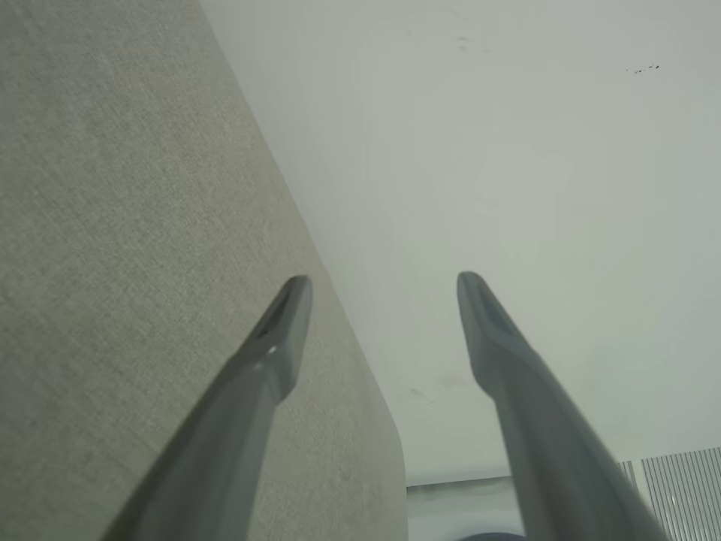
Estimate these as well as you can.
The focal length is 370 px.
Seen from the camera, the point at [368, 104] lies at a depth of 0.55 metres.
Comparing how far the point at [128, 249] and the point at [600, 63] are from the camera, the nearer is the point at [128, 249].
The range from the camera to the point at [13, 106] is 0.15 metres.
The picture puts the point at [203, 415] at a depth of 0.07 metres.
